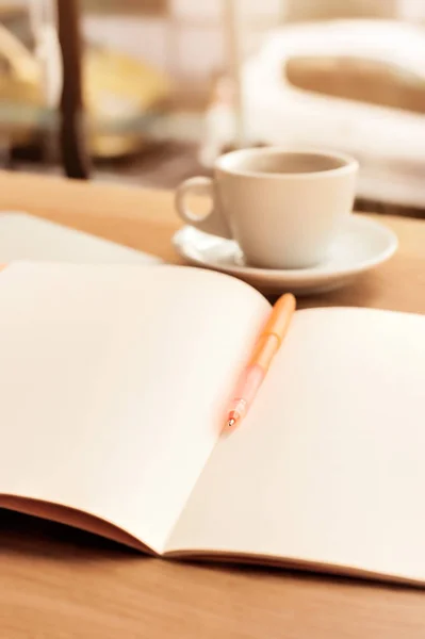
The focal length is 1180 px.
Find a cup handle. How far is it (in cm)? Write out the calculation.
Location: (211, 216)
Opposite edges: (184, 180), (229, 239)
Size in the image = sqrt((229 - 184)**2 + (239 - 180)**2) = 74 px
True size ~ 5.1 cm
Depth = focal length * true size / size in the image = 1180 * 5.1 / 74 = 81.3 cm
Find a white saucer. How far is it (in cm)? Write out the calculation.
Location: (320, 278)
Opposite edges: (185, 259), (394, 250)
Size in the image = sqrt((394 - 185)**2 + (259 - 250)**2) = 209 px
True size ~ 14.4 cm
Depth = focal length * true size / size in the image = 1180 * 14.4 / 209 = 81.3 cm
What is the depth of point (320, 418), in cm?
60.1
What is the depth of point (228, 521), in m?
0.545
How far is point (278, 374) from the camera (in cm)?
64.4
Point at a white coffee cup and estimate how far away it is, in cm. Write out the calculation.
Location: (276, 202)
Opposite edges: (176, 205), (353, 200)
Size in the image = sqrt((353 - 176)**2 + (205 - 200)**2) = 177 px
True size ~ 11.6 cm
Depth = focal length * true size / size in the image = 1180 * 11.6 / 177 = 77.3 cm
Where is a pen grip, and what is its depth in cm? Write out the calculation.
Location: (249, 383)
Opposite edges: (238, 400), (259, 366)
Size in the image = sqrt((259 - 238)**2 + (400 - 366)**2) = 40 px
True size ~ 2.1 cm
Depth = focal length * true size / size in the image = 1180 * 2.1 / 40 = 62.0 cm
